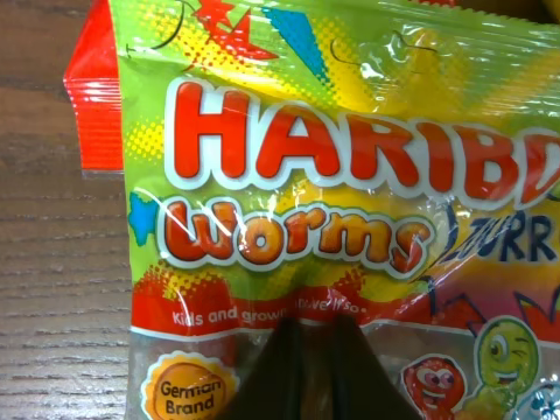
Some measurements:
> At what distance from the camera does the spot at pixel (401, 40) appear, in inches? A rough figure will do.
About 3 inches.
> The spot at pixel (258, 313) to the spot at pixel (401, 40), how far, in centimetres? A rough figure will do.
About 7 centimetres.
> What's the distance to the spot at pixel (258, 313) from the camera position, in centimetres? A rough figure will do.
About 9 centimetres.
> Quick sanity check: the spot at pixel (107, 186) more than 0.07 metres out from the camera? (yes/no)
Yes.
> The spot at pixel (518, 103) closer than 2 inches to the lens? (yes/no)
No.
